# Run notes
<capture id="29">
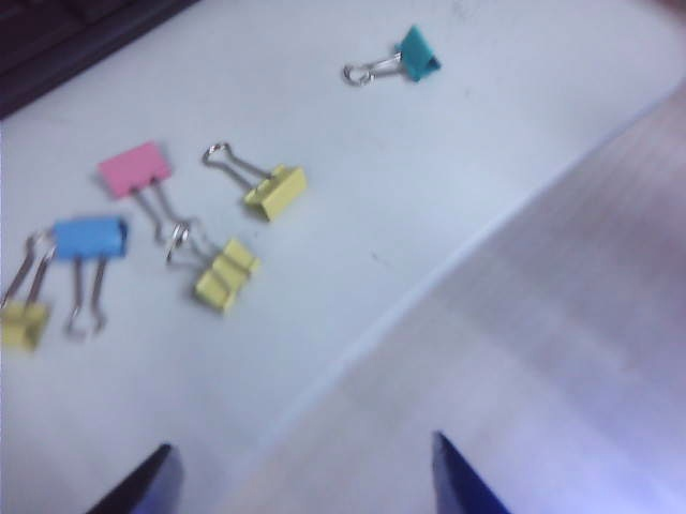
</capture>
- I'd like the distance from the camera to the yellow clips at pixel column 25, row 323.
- 7.1 inches.
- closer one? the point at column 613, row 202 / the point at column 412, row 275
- The point at column 412, row 275.
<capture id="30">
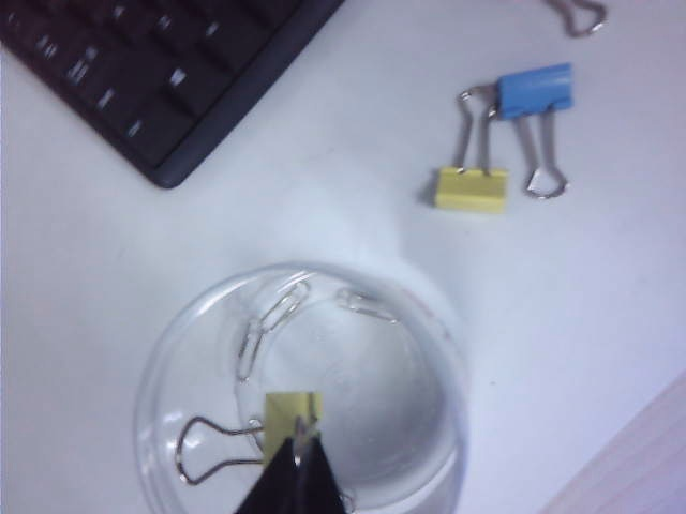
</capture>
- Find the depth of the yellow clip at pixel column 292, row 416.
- 4.4 inches.
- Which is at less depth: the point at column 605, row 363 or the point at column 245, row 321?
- The point at column 605, row 363.
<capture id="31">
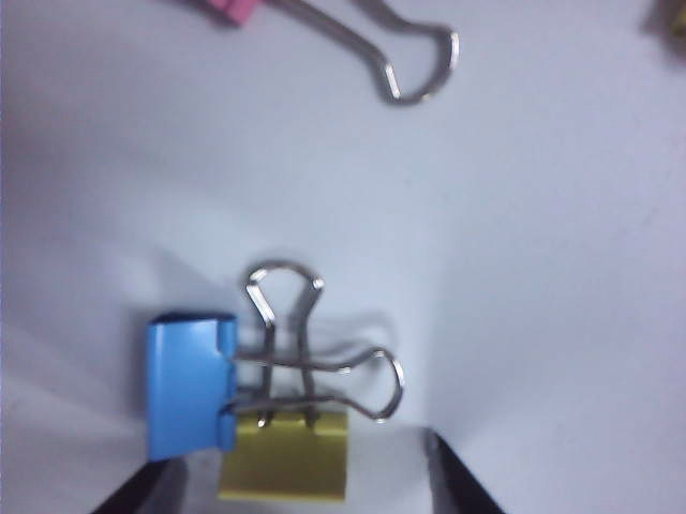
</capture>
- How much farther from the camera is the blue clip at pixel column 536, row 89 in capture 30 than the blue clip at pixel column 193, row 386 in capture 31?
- 3.6 inches.
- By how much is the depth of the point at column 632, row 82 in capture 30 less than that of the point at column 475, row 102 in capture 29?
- 3.0 inches.
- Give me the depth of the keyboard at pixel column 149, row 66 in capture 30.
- 8.0 inches.
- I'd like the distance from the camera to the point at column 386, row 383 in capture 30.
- 7.8 inches.
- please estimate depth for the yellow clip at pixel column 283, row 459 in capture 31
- 3.8 inches.
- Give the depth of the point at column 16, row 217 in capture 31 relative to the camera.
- 3.7 inches.
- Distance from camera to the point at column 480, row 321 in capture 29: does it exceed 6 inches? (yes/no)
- Yes.
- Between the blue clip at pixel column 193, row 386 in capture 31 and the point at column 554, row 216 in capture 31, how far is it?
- 2.9 inches.
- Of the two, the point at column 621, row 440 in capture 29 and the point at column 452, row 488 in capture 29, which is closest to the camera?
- The point at column 452, row 488 in capture 29.
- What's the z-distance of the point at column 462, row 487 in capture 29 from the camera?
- 3.1 inches.
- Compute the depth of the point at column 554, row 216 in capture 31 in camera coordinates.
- 3.5 inches.
